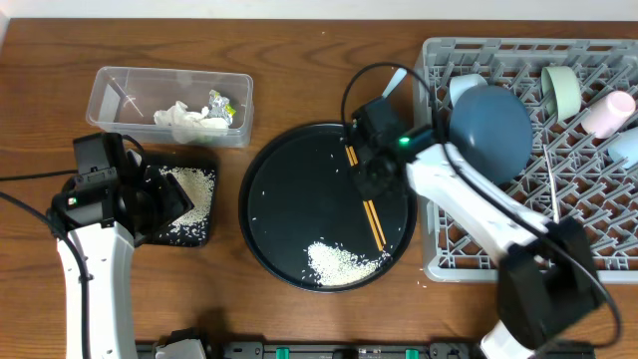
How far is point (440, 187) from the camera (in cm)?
54.6
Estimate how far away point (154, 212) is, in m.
0.64
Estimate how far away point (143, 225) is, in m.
0.62
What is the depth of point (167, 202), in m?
0.67
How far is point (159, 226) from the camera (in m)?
0.67
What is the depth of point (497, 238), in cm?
47.0
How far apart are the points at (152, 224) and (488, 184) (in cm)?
45.6
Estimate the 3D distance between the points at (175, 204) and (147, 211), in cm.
5.8
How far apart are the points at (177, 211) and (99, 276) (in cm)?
22.6
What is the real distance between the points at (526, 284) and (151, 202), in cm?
48.0
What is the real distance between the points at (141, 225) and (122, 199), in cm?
13.0
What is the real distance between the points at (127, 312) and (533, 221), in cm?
42.5
